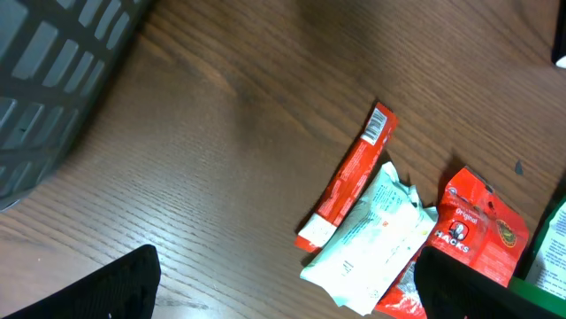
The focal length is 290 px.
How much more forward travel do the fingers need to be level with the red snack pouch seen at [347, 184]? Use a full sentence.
Ignoring sideways offset, the red snack pouch seen at [347, 184] is ahead of the fingertips along the approach axis by 16.1cm.
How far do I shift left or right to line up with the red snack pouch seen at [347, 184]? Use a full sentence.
For the fingers to line up with the red snack pouch seen at [347, 184], the hand should shift 5.8cm to the right.
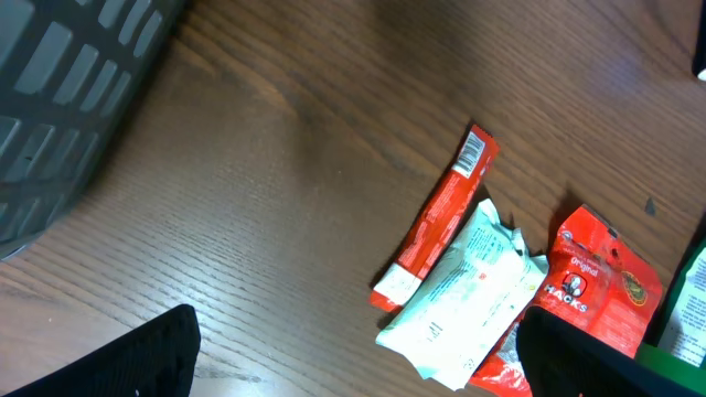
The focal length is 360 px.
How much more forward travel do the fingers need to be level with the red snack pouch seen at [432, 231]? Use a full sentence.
Ignoring sideways offset, the red snack pouch seen at [432, 231] is ahead of the fingertips along the approach axis by 16.0cm.
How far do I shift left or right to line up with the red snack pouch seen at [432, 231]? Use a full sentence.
For the fingers to line up with the red snack pouch seen at [432, 231], the hand should shift 5.8cm to the right.
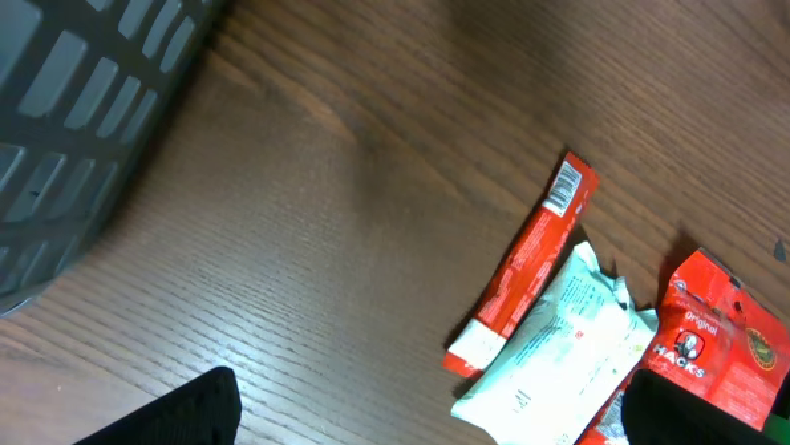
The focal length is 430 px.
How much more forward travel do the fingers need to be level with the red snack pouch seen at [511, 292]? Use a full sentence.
Ignoring sideways offset, the red snack pouch seen at [511, 292] is ahead of the fingertips along the approach axis by 15.6cm.
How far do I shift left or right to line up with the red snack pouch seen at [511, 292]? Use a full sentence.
For the fingers to line up with the red snack pouch seen at [511, 292], the hand should shift 5.2cm to the right.
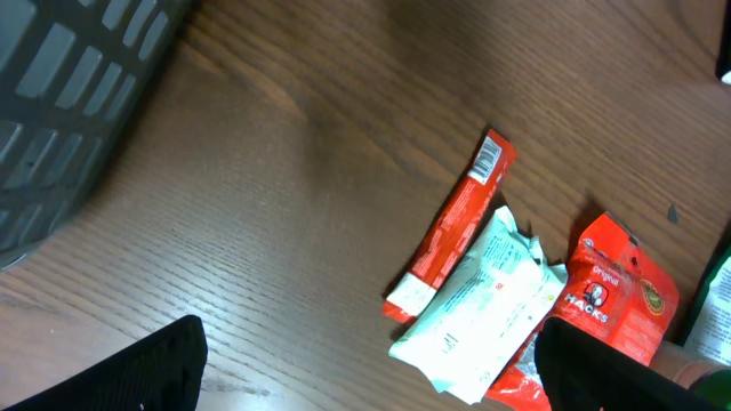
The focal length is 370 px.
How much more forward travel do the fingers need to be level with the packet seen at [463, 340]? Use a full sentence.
Ignoring sideways offset, the packet seen at [463, 340] is ahead of the fingertips along the approach axis by 12.1cm.
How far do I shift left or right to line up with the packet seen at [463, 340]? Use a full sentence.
For the fingers to line up with the packet seen at [463, 340], the hand should shift 6.7cm to the right.
